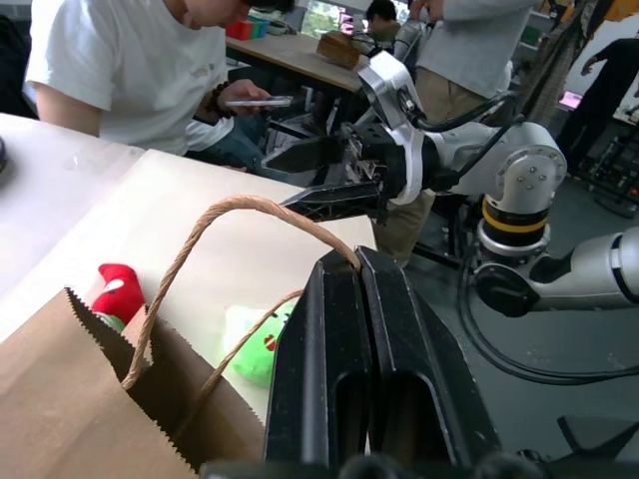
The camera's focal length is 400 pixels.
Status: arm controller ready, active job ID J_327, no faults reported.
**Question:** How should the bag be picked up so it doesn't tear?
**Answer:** Lift it gently and straight up by its handles, without pulling on the thin sides.

**Question:** i need the depth for the white shirt at column 131, row 71
(Unit: mm)
**Answer:** Close to 756 millimetres.

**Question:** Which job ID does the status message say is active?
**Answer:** The active job ID is J_327.

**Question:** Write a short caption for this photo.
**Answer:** A robot gripper works at a table while people stand and sit nearby.

**Question:** What is the depth value of the phone at column 257, row 103? (Unit: mm)
**Answer:** Roughly 878 millimetres.

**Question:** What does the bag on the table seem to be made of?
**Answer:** Brown paper

